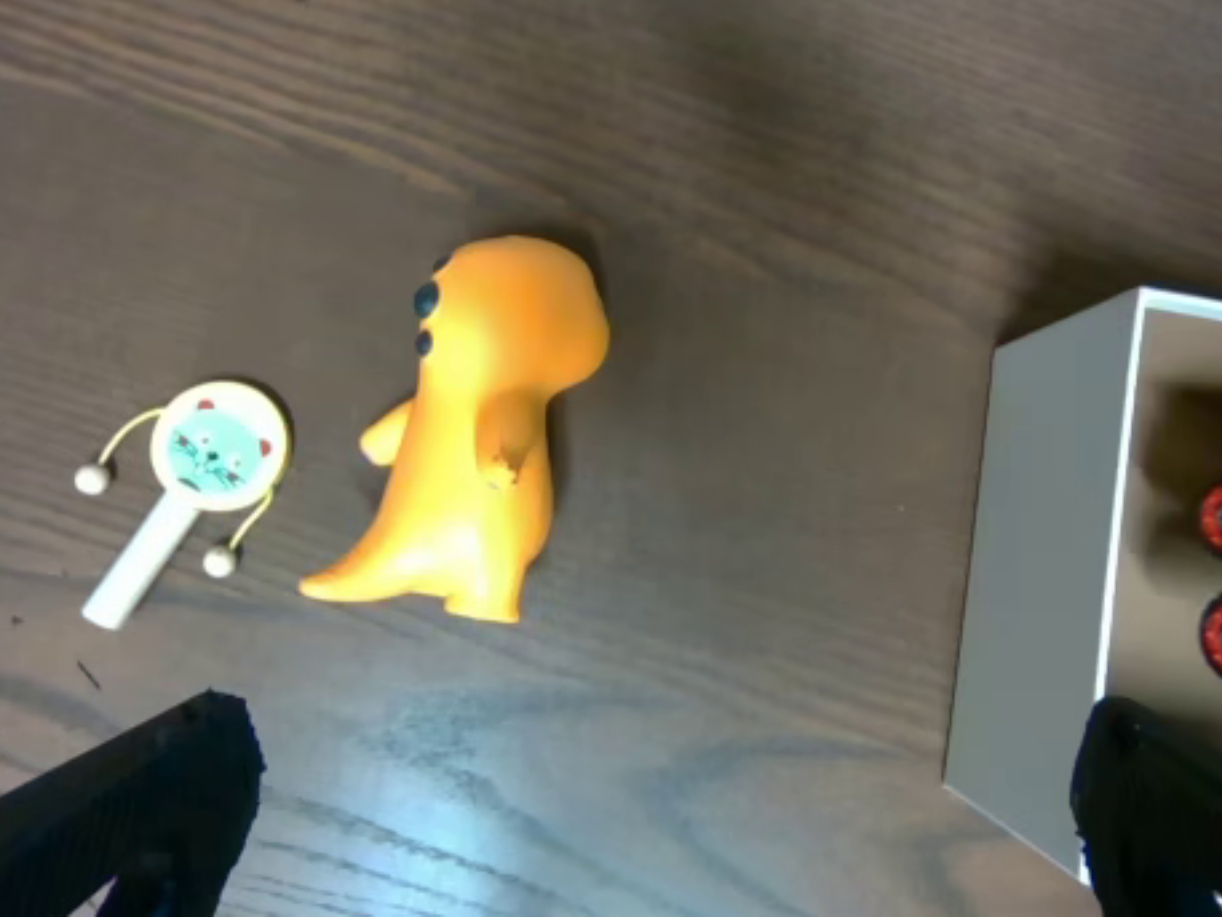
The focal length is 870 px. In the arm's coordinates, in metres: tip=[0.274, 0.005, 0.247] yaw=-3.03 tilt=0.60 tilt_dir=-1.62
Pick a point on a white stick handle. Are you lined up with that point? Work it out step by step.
White stick handle: pixel (161, 530)
Going straight down, the gripper lands at: (582, 606)
Offset right in the image ~ -0.160 m
Offset up in the image ~ 0.028 m
Image right, in the arm's axes = (cos(yaw), sin(yaw)) = (cos(-3.03), sin(-3.03)) = (-0.994, -0.111)
Image up, in the arm's axes = (-sin(yaw), cos(yaw)) = (0.111, -0.994)
Move = offset right * image right + offset up * image up = -0.160 * (-0.994, -0.111) + 0.028 * (0.111, -0.994) = (0.162, -0.010) m
Goal = tip + move = (0.274, 0.005) + (0.162, -0.010) = (0.436, -0.005) m
Length of the move = sqrt(0.162**2 + (-0.010)**2) = 0.162 m
Lined up (within 0.02 m)? 0.162 >= 0.02, so no
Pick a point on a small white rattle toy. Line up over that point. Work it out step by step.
Small white rattle toy: pixel (223, 431)
Going straight down, the gripper lands at: (582, 606)
Offset right in the image ~ -0.140 m
Offset up in the image ~ 0.067 m
Image right, in the arm's axes = (cos(yaw), sin(yaw)) = (cos(-3.03), sin(-3.03)) = (-0.994, -0.111)
Image up, in the arm's axes = (-sin(yaw), cos(yaw)) = (0.111, -0.994)
Move = offset right * image right + offset up * image up = -0.140 * (-0.994, -0.111) + 0.067 * (0.111, -0.994) = (0.147, -0.051) m
Goal = tip + move = (0.274, 0.005) + (0.147, -0.051) = (0.421, -0.046) m
Length of the move = sqrt(0.147**2 + (-0.051)**2) = 0.156 m
Already lined up (within 0.02 m)? 0.156 >= 0.02, so no
